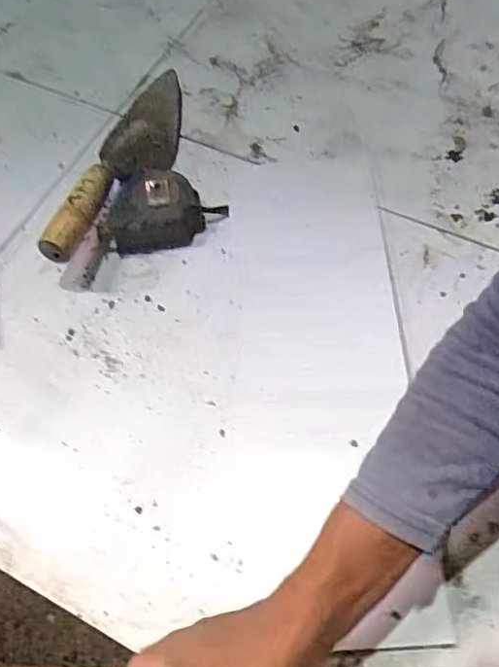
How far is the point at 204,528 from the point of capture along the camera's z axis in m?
0.503

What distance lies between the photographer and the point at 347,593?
344 millimetres

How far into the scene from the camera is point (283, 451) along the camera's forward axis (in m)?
0.525

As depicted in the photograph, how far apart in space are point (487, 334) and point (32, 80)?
2.319 ft

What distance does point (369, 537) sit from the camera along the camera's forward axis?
13.73 inches

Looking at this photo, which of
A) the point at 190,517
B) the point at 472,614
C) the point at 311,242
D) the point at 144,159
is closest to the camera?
the point at 472,614

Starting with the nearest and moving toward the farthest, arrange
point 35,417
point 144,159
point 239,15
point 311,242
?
1. point 35,417
2. point 311,242
3. point 144,159
4. point 239,15

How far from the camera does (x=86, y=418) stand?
0.563m

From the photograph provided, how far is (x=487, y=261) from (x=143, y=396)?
0.381 m

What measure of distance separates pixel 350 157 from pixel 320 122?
0.225 ft

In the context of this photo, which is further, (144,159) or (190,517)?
(144,159)

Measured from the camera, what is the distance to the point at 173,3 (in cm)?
86.3

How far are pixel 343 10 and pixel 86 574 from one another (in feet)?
2.590

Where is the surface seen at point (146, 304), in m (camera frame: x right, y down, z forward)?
(-0.108, -0.030, 0.615)

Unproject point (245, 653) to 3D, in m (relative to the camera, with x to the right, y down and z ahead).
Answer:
(-0.003, 0.188, 0.334)

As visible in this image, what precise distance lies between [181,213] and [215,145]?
14.2 cm

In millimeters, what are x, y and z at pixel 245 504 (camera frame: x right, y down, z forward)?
(-4, 151, 510)

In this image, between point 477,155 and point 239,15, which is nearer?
point 477,155

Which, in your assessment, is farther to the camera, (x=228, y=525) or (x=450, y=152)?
(x=450, y=152)

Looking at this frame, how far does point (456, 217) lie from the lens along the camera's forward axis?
0.645m

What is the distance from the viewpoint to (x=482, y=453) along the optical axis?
35.5 centimetres

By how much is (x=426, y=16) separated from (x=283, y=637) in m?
0.789

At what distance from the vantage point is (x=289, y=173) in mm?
687
